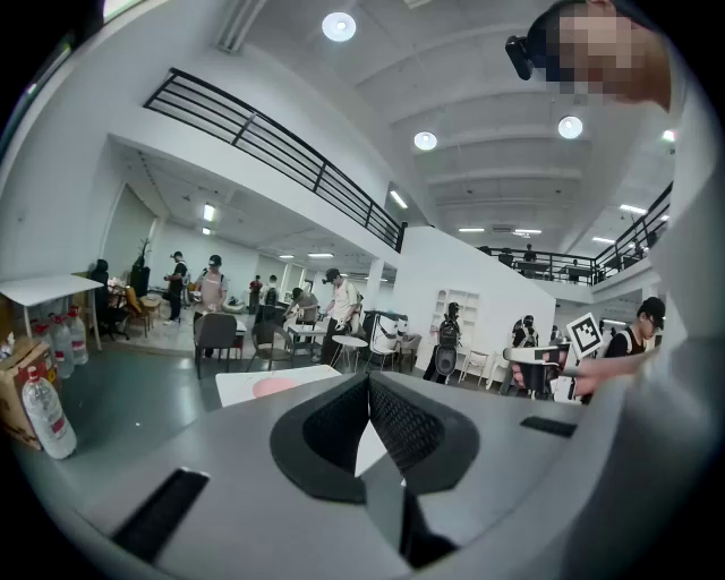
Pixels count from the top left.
(1) What's the z-distance of the pink plate at [275, 386] from the camera? No need to be exact.
Solution: Somewhere near 0.7 m.
(2) What's the z-distance of point [423, 286] from the camera? No need to be exact.
Solution: Somewhere near 4.3 m.
(3) What's the z-distance of point [313, 185] from the camera? No need to be exact.
Solution: Somewhere near 2.8 m.
(4) What's the z-distance of point [488, 193] from the camera? No need to be exact.
Solution: Somewhere near 5.0 m.
(5) What's the z-distance of point [458, 271] from the camera? No need to be exact.
Solution: Somewhere near 3.8 m.
(6) What's the z-distance of point [431, 346] from the camera? No need to be exact.
Solution: Somewhere near 3.5 m.
(7) Which lies at the greater depth: point [341, 141] or point [448, 228]?
Solution: I think point [448, 228].
